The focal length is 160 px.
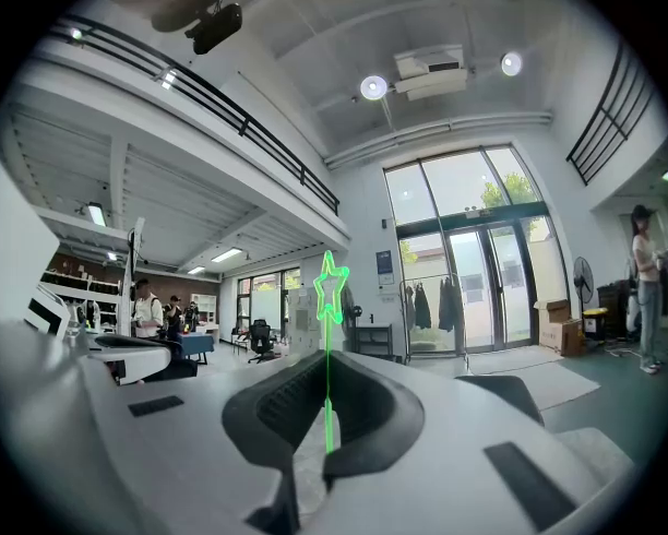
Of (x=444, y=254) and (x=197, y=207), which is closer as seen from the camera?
(x=197, y=207)

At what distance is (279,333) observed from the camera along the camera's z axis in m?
4.450

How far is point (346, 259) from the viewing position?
3603 millimetres

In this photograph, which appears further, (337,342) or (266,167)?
(337,342)

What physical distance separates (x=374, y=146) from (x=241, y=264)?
526.8 centimetres

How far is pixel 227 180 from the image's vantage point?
4.577 feet

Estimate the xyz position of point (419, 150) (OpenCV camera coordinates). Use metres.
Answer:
(2.051, -2.817, 3.226)

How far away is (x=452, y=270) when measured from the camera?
9.279 feet

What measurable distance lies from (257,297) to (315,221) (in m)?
3.905

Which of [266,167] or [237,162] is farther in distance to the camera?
[266,167]

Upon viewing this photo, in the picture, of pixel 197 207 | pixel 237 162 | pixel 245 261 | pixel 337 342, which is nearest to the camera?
pixel 237 162

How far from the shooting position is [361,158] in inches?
145.23

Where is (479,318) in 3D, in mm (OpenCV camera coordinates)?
(2737, 938, 2431)

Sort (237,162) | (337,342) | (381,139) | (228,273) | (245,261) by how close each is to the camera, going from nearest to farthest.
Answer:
1. (237,162)
2. (337,342)
3. (381,139)
4. (245,261)
5. (228,273)

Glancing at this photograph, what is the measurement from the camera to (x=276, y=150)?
7.215 ft

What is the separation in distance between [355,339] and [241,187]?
2.463 meters

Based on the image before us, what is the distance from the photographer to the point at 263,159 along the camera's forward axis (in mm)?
1615

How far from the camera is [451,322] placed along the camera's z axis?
2.295 m

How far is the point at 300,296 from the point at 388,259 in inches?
77.93

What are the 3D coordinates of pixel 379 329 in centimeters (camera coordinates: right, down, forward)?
(81.2, 110.2, 278.8)

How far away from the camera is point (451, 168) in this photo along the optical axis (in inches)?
123.03

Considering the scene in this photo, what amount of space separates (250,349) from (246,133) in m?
5.174

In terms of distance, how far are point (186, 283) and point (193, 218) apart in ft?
12.460
